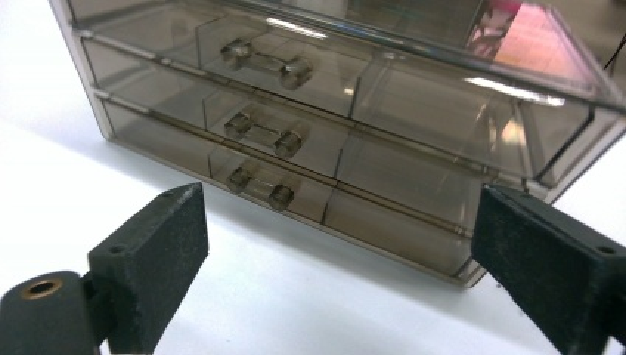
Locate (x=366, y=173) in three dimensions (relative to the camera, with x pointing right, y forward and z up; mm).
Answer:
(24, 143, 1)

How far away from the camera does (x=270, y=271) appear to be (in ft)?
0.51

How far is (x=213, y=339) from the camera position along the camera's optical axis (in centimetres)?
13.1

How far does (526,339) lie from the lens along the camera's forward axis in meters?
0.15

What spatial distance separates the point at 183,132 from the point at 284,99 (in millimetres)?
68

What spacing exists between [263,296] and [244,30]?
11.4cm

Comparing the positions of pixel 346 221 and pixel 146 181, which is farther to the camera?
pixel 146 181

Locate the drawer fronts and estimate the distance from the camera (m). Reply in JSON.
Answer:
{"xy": [340, 195], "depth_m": 0.156}

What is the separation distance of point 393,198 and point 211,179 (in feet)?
0.34

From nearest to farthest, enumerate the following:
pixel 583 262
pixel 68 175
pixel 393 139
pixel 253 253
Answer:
1. pixel 583 262
2. pixel 393 139
3. pixel 253 253
4. pixel 68 175

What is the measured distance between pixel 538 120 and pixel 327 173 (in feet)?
0.28

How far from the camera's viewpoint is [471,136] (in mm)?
115

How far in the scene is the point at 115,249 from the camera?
0.06 metres

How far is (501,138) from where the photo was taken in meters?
0.11

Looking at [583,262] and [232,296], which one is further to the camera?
[232,296]

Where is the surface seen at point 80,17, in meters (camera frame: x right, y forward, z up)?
(-0.110, 0.151, 0.076)

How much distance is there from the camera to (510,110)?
0.10m

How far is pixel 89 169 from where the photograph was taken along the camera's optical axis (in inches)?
7.34
